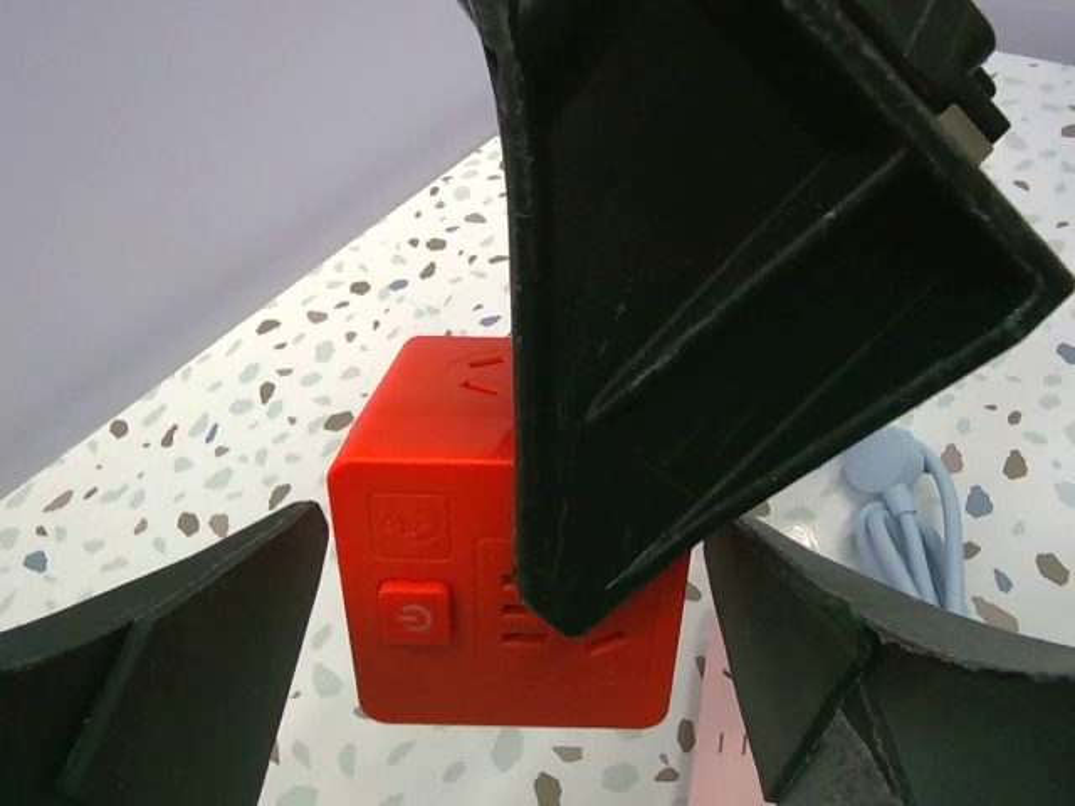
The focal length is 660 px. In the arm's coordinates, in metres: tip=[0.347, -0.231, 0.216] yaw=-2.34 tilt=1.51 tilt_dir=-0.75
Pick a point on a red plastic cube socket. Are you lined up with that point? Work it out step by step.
Red plastic cube socket: at (449, 650)
Spot straight below the gripper: (512, 516)
Error right in the picture: about -0.005 m
Error up in the picture: about -0.035 m
Picture right, in the arm's axes = (cos(yaw), sin(yaw)) = (cos(-2.34), sin(-2.34)) = (-0.696, -0.718)
Picture up, in the arm's axes = (-sin(yaw), cos(yaw)) = (0.718, -0.696)
Move = error right * picture right + error up * picture up = -0.005 * (-0.696, -0.718) + (-0.035) * (0.718, -0.696) = (-0.022, 0.028) m
Goal = tip + move = (0.347, -0.231) + (-0.022, 0.028) = (0.325, -0.203) m
Distance to move = sqrt((-0.022)^2 + 0.028^2) = 0.036 m
Lined up (within 0.02 m)? 0.036 >= 0.02, so no
